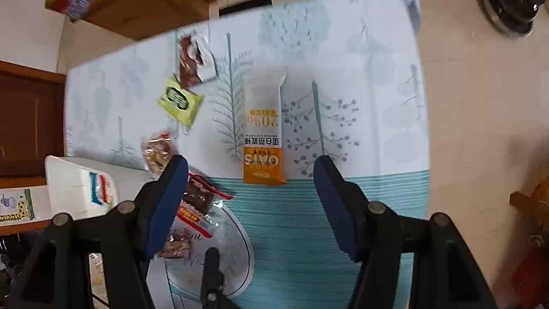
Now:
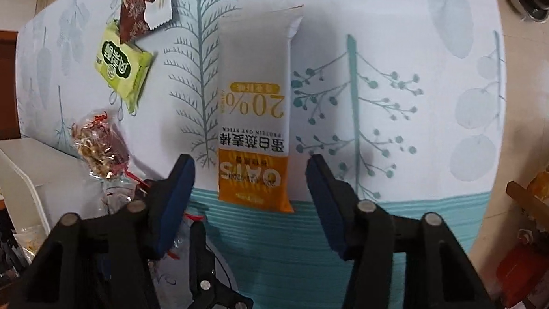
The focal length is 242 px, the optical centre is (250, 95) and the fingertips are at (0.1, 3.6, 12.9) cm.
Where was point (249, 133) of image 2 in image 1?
[260, 136]
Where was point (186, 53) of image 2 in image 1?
[223, 96]
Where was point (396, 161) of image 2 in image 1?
[347, 151]
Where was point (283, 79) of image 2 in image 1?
[277, 107]
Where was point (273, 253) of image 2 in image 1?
[280, 221]
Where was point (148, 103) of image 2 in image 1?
[198, 126]
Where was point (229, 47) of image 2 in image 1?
[248, 92]
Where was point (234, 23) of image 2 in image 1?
[251, 78]
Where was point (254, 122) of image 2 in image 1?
[263, 130]
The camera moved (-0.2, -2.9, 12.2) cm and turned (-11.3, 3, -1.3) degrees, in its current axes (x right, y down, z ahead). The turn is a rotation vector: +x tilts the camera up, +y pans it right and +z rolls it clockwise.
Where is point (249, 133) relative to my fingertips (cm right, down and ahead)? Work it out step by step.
Match in image 1: (260, 136)
Lens distortion: small
With the camera's turn undone = (260, 136) rotated by (11.3, -3, 1.3) degrees = (247, 88)
Shift in y = 88 - 133 = -45 px
Pixels from centre = 88 - 95 = -7 px
Depth = (focal length * move down - pixels from centre * move ahead) / shift = (242 * (-2.9) - (-7) * 12.2) / (-45) = (-701.8 - (-85.4)) / (-45) = -616.4 / (-45) = 13.7 cm
Right of the camera = (x - centre x) * depth / focal length = (249 - 250) * 13.7 / 242 = -0.1 cm
Down from the camera = (y - centre y) * depth / focal length = (133 - 95) * 13.7 / 242 = 2.2 cm
Offset = (right, down, depth) - fingertips = (-0.1, 2.2, 13.7) - (0.1, 3.6, 12.9) = (-0.2, -1.4, 0.8) cm
If I closed now, would that point be between the fingertips? maybe
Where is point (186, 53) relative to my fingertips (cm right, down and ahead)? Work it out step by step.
Match in image 1: (223, 96)
Lens distortion: too large to triangulate
Depth ~ 16.8 cm
Right of the camera ~ -4.6 cm
Down from the camera ~ -3.0 cm
Offset = (right, down, depth) - fingertips = (-4.6, -3.0, 16.8) - (0.1, 3.6, 12.9) = (-4.7, -6.6, 3.9) cm
If I closed now, would that point be between the fingertips? no
